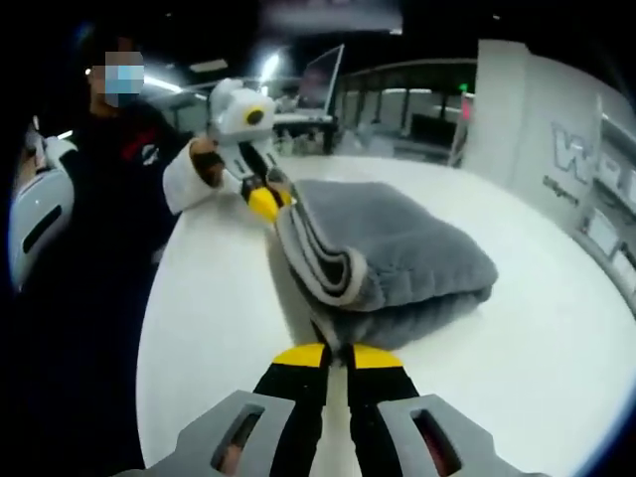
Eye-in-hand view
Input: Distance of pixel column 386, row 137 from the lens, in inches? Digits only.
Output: 78.0
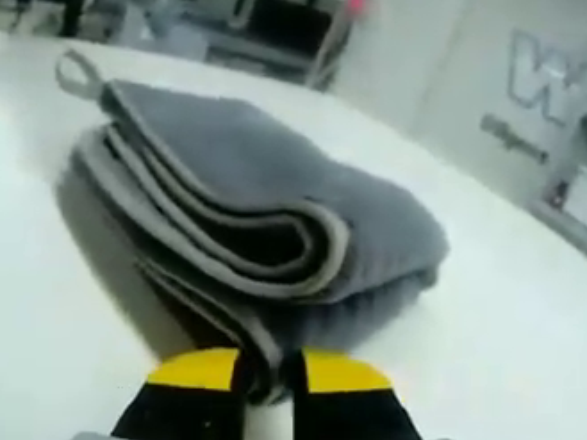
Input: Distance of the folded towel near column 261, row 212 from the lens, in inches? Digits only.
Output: 4.7
